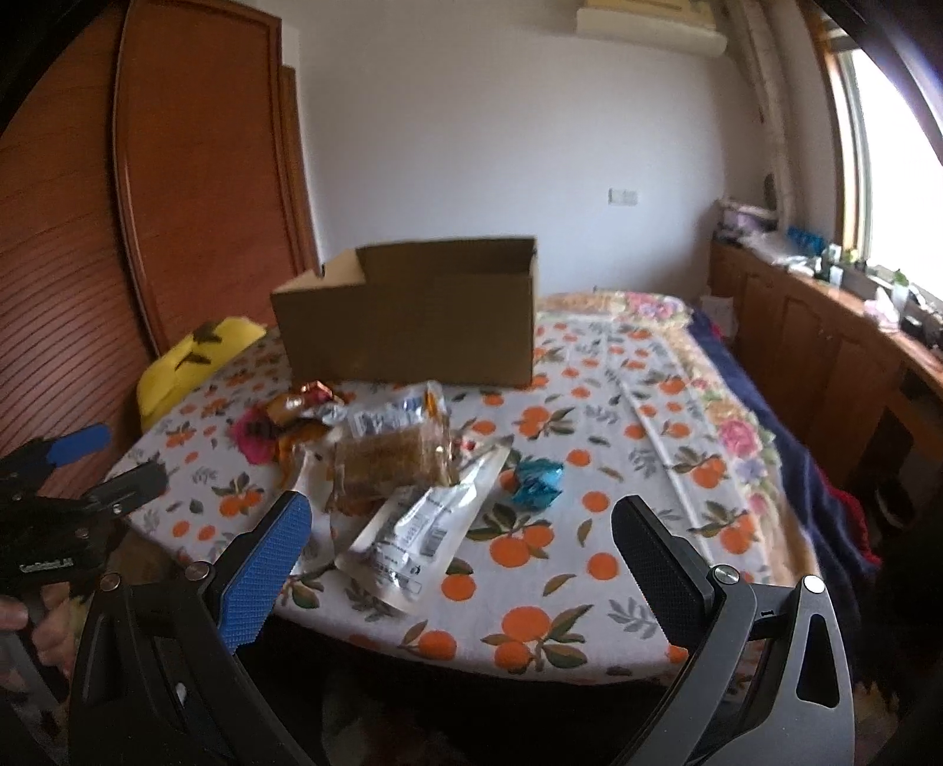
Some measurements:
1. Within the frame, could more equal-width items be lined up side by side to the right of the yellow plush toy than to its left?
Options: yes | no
yes
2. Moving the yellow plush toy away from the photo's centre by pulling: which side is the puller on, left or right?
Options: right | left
left
